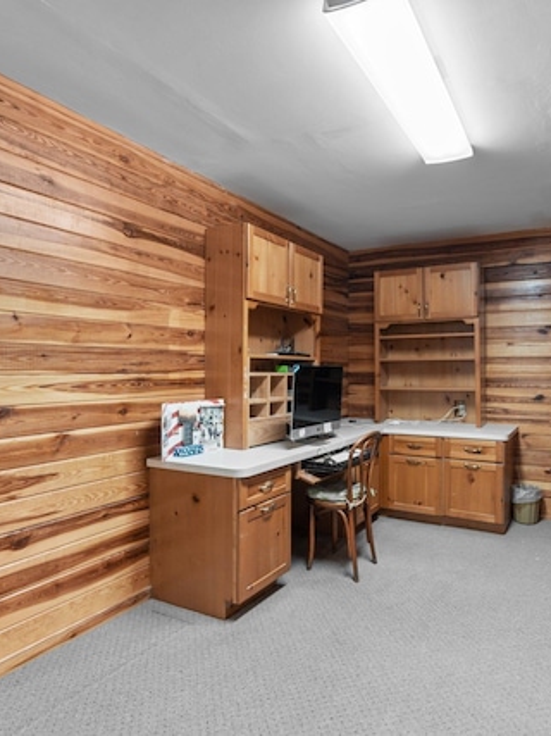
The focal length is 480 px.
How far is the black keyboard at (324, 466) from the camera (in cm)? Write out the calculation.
Edge pixels: (301, 470), (347, 457)
Physical span ≈ 30.9 cm
Apparent span = √((347 - 301)² + (470 - 457)²) = 48 px
Depth = focal length × physical span / apparent span = 480 × 30.9 / 48 = 309.0 cm
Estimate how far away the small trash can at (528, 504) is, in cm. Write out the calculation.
Edge pixels: (526, 483), (526, 525)
Physical span ≈ 34.5 cm
Apparent span = 525 - 483 = 42 px
Depth = focal length × physical span / apparent span = 480 × 34.5 / 42 = 394.3 cm
